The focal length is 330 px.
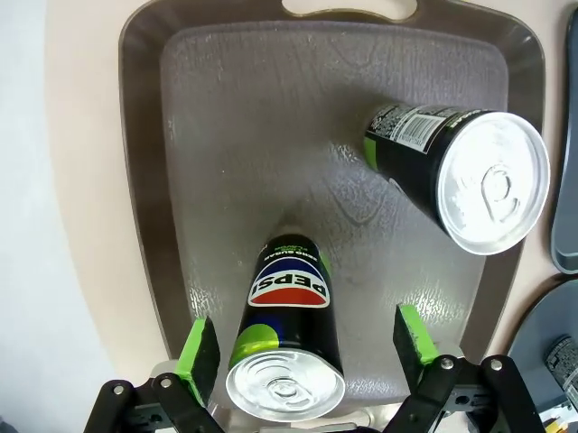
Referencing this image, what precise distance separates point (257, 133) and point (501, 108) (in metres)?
0.18

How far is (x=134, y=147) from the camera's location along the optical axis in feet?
0.62

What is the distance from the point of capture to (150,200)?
0.690 ft

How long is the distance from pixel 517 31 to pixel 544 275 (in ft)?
0.75

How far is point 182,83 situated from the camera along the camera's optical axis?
0.19m

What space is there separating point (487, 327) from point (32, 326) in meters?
0.49

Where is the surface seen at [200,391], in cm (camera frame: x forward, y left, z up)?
(9.7, 3.0, -5.7)

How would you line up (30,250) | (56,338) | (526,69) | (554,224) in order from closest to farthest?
(526,69) < (554,224) < (30,250) < (56,338)

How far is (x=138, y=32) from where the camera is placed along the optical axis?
164mm

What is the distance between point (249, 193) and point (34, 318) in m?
0.31

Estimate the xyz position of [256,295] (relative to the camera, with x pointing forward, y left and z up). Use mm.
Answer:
(165, 16, -38)

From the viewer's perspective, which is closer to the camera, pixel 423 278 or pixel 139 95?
pixel 139 95

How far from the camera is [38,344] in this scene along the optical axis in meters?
0.30

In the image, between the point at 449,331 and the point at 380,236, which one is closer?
the point at 380,236

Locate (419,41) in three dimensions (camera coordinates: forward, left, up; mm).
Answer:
(182, -86, 119)

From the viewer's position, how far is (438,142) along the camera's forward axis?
10.1 cm

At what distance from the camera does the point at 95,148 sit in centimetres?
21.1

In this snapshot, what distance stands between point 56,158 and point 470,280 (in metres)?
0.36

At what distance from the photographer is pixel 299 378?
12.6cm

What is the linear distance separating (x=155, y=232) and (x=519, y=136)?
0.719ft

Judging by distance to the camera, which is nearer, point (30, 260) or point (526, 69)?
point (526, 69)

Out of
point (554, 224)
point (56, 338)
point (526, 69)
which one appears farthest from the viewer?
point (56, 338)

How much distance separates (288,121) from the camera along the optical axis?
0.20 metres
